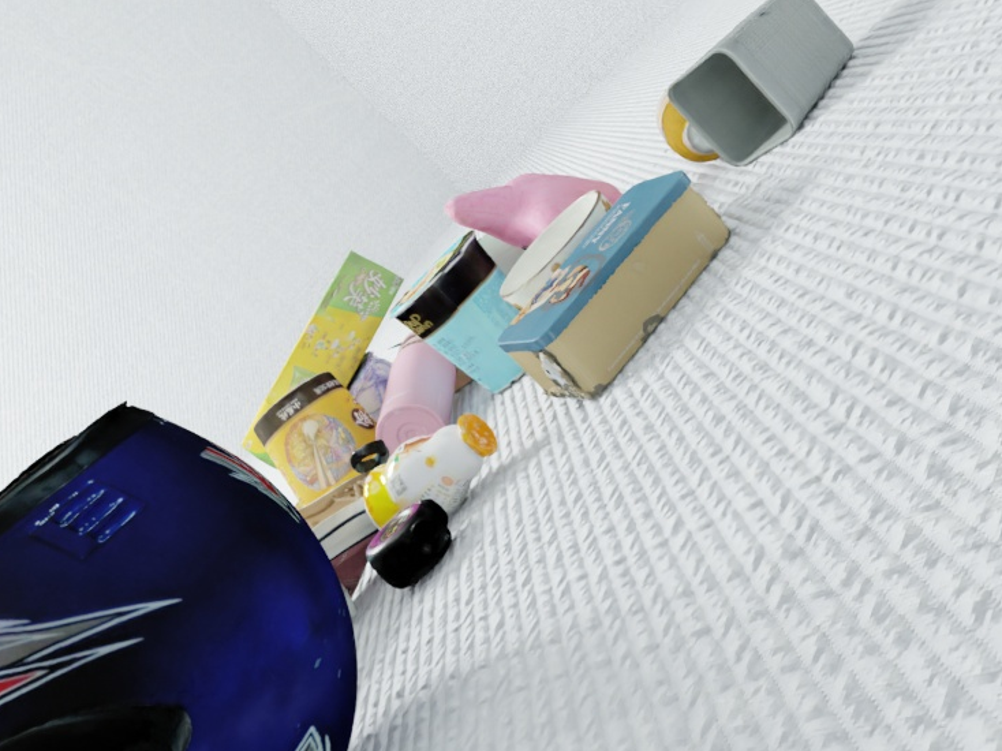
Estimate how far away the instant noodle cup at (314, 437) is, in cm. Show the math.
Endpoints: (275, 468), (361, 405)
Real span ≈ 10.2 cm
Span in pixels = √((361 - 275)² + (468 - 405)²) = 107 px
Focal length ≈ 1250 px
Distance from the camera = focal length · real span / span in pixels = 1250 · 10.2 / 107 = 119.2 cm
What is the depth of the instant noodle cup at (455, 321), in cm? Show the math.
Endpoints: (405, 287), (522, 375)
Real span ≈ 13.1 cm
Span in pixels = √((522 - 405)² + (375 - 287)²) = 146 px
Distance from the camera = focal length · real span / span in pixels = 1250 · 13.1 / 146 = 112.2 cm
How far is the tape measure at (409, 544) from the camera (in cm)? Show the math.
Endpoints: (378, 576), (445, 510)
Real span ≈ 6.3 cm
Span in pixels = √((445 - 378)² + (576 - 510)²) = 94 px
Distance from the camera = focal length · real span / span in pixels = 1250 · 6.3 / 94 = 83.8 cm
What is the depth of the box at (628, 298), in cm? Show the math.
Endpoints: (698, 192), (536, 383)
Real span ≈ 17.7 cm
Span in pixels = √((698 - 536)² + (383 - 192)²) = 250 px
Distance from the camera = focal length · real span / span in pixels = 1250 · 17.7 / 250 = 88.5 cm
